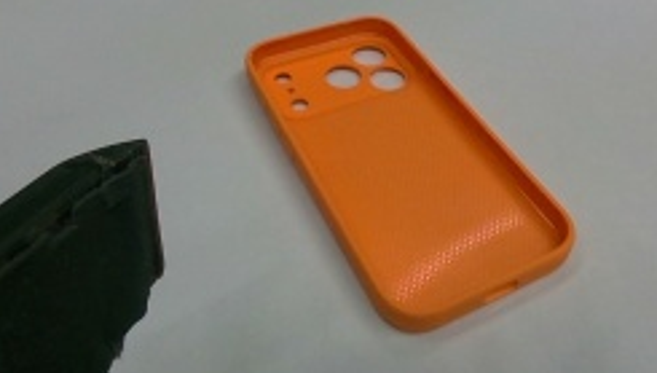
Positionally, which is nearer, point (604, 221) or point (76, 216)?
point (76, 216)

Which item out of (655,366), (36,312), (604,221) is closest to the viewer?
(36,312)

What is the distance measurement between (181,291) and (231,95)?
0.327 feet

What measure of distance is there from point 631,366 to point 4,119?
10.16 inches

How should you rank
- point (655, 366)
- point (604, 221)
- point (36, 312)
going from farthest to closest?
point (604, 221) > point (655, 366) > point (36, 312)

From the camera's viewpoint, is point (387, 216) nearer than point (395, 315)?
No

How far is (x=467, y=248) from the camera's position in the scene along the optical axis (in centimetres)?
20.3

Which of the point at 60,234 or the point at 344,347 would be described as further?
the point at 344,347

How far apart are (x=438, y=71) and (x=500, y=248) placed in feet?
0.341

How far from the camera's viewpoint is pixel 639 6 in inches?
12.06

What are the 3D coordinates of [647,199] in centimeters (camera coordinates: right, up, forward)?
(12.4, -0.5, 21.5)

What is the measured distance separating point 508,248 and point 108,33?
0.730 ft

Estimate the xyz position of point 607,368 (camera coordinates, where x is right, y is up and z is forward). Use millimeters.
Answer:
(85, -56, 173)

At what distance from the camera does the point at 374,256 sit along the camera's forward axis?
0.203 metres

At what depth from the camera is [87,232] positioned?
7.5 cm

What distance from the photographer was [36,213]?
0.071 m

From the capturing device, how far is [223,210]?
22.1 cm

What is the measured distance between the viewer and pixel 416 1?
0.314 meters

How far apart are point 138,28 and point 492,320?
226 mm

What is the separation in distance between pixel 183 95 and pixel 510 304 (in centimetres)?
16.6

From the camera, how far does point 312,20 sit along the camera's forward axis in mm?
304

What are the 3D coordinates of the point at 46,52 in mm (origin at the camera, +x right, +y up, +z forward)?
(-134, 65, 291)

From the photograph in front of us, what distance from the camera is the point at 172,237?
0.214m
